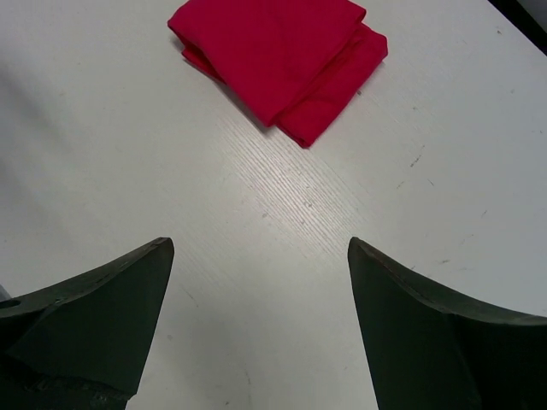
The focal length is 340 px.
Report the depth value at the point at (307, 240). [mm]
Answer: 404 millimeters
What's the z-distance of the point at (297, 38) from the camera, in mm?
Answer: 391 millimeters
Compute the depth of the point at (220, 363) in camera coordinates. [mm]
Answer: 388 millimeters
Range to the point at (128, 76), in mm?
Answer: 423 millimeters
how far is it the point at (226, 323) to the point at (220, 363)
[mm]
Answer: 46 millimeters
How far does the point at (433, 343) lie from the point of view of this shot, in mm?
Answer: 73 millimeters
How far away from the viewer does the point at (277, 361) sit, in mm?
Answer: 389 millimeters
